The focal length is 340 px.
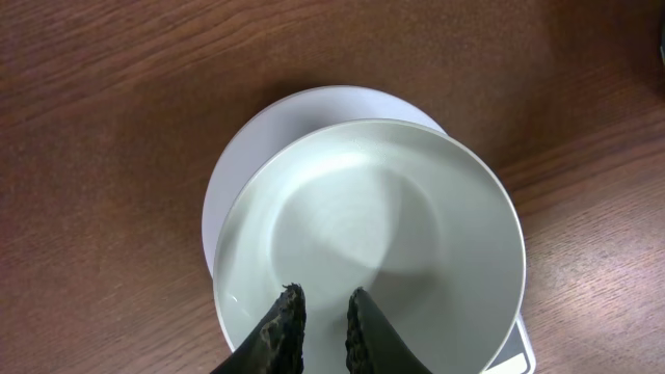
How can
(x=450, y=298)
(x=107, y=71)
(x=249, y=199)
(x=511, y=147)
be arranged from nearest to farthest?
1. (x=249, y=199)
2. (x=450, y=298)
3. (x=107, y=71)
4. (x=511, y=147)

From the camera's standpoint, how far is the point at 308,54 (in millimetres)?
202

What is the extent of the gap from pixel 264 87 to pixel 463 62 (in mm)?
125

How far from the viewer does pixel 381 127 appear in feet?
0.421

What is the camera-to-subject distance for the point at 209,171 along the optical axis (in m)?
0.203

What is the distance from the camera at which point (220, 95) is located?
0.200 m

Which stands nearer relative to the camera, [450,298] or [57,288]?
[450,298]

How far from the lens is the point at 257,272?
156 mm

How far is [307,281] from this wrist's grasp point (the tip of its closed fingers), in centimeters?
7.8

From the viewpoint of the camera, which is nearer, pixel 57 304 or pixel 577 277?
pixel 57 304

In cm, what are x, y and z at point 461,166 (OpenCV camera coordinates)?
(5.3, -0.9, 13.9)

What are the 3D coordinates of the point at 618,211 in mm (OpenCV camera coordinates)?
(195, 16, 227)

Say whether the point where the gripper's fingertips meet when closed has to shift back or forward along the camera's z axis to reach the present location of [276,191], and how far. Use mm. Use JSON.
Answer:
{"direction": "forward", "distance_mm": 62}

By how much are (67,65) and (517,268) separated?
0.255 meters

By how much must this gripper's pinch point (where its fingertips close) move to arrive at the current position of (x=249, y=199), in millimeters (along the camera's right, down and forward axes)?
(-31, -29, 36)

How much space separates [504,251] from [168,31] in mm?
211

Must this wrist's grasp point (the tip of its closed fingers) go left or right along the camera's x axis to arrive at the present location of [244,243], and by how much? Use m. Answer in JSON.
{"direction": "left", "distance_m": 0.037}

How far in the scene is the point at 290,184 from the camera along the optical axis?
16.1 cm

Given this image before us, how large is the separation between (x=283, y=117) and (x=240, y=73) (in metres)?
0.056

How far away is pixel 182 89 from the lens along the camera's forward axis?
0.649ft

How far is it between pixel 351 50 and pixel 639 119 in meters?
0.198

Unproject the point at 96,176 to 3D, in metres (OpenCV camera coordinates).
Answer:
(-0.140, -0.007, 0.198)

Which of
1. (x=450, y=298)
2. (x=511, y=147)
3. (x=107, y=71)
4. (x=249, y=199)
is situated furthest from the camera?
(x=511, y=147)

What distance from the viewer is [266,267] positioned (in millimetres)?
164

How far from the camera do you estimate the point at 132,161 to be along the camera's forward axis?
199 mm

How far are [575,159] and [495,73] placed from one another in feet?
0.261
